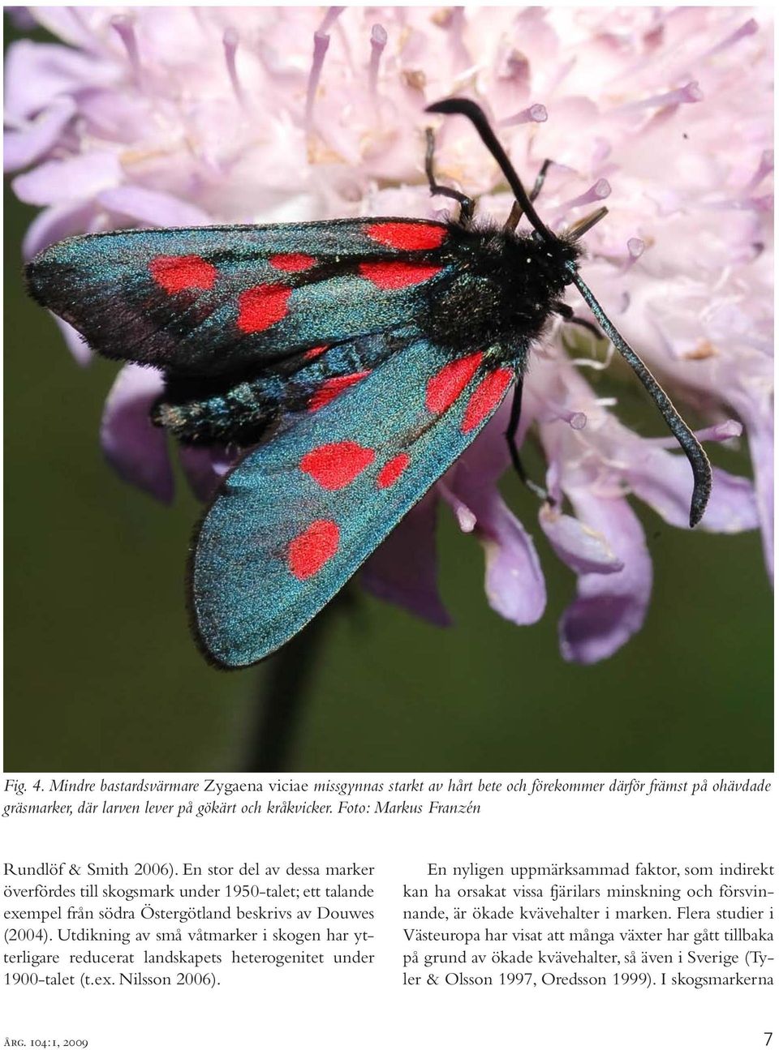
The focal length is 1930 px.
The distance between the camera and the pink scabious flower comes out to 6.3 centimeters.
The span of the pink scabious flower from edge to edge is 2.7 centimeters.
